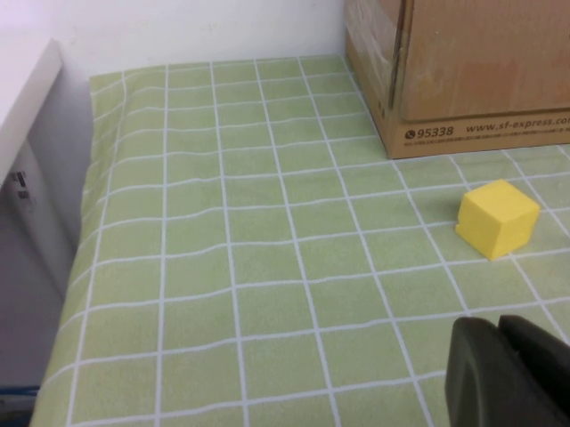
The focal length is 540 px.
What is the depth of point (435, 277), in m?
0.370
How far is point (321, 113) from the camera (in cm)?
53.1
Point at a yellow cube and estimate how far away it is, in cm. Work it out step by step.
Position in the image: (497, 215)
Edge pixels: (464, 195), (527, 241)
Size in the image = √((527 - 464)² + (241 - 195)²) = 78 px
True size ≈ 5.7 cm
Depth = focal length · true size / size in the image = 540 · 5.7 / 78 = 39.5 cm
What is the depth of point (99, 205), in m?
0.445
